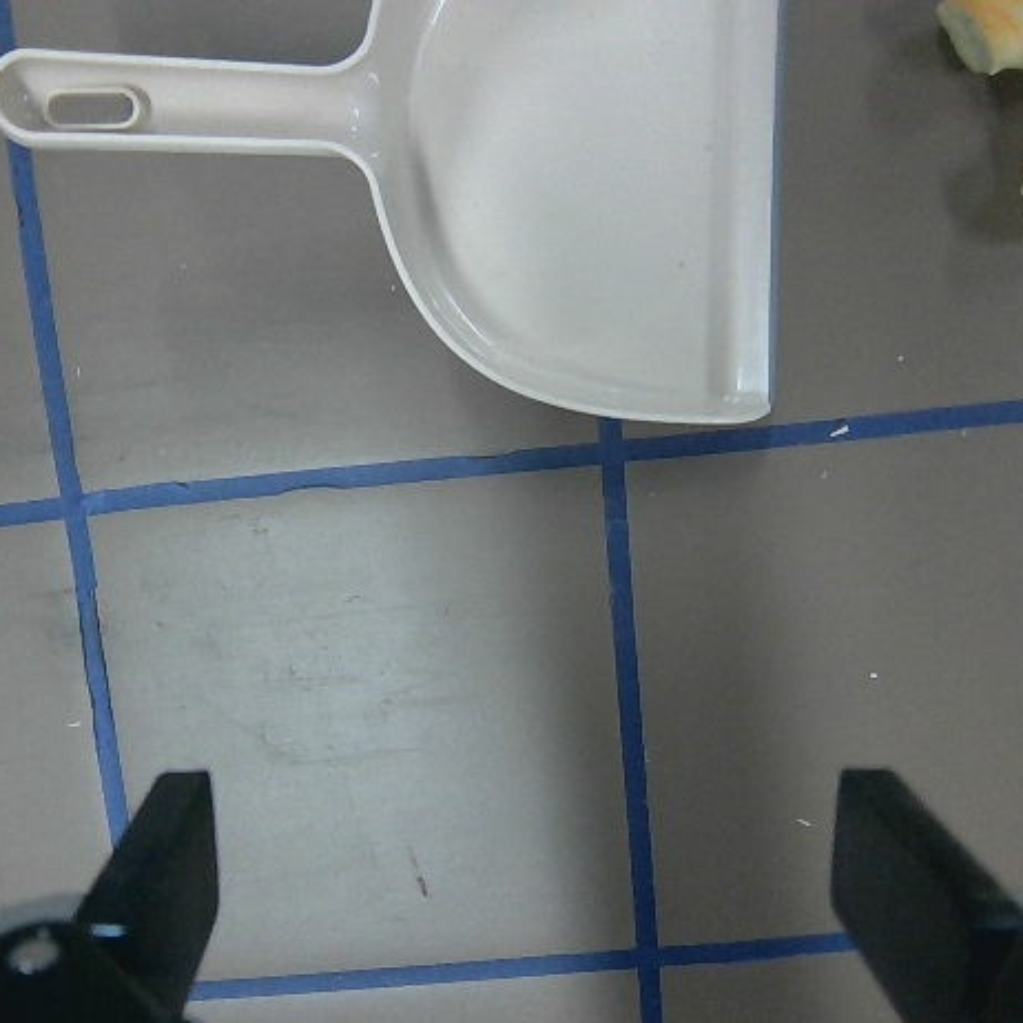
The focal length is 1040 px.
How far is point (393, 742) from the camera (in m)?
0.471
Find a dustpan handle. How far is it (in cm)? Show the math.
Location: (96, 100)
Endpoints: (177, 150), (181, 60)
Size in the image = sqrt((181 - 177)^2 + (150 - 60)^2) = 90 px
Physical size ≈ 3.1 cm
Depth = focal length * physical size / size in the image = 1040 * 3.1 / 90 = 35.8 cm
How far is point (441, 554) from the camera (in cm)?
45.7
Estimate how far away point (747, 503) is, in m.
0.450
